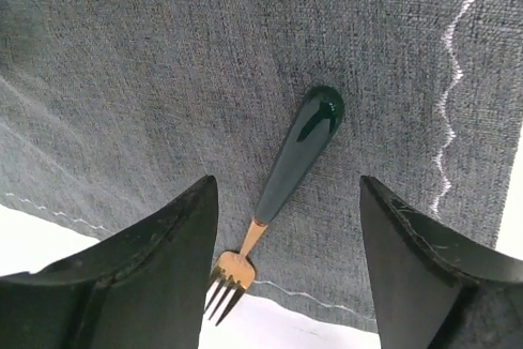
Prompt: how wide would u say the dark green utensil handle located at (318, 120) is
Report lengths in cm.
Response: 1.3

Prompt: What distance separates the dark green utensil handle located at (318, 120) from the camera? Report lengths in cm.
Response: 14.5

